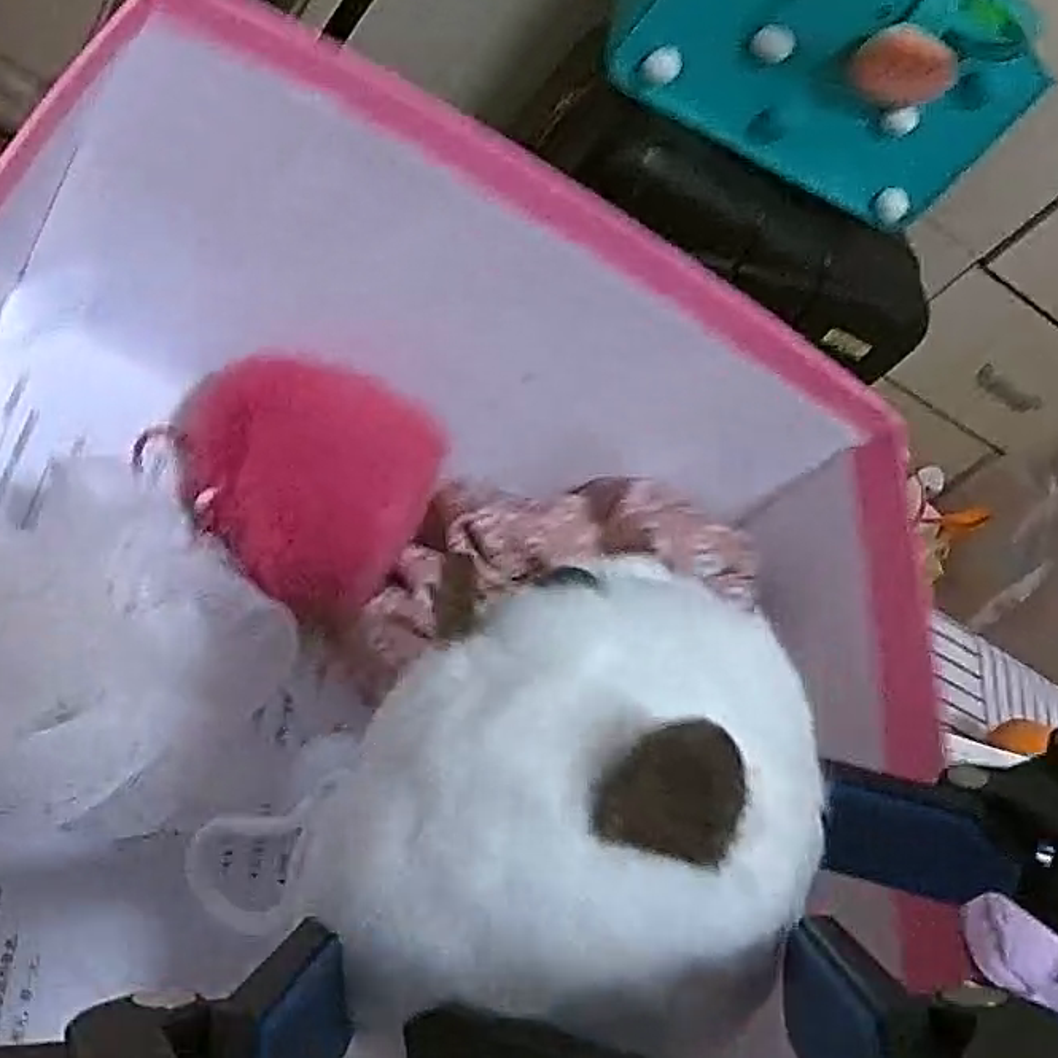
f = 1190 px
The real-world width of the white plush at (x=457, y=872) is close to 61 mm.
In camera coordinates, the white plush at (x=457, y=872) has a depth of 136 mm.
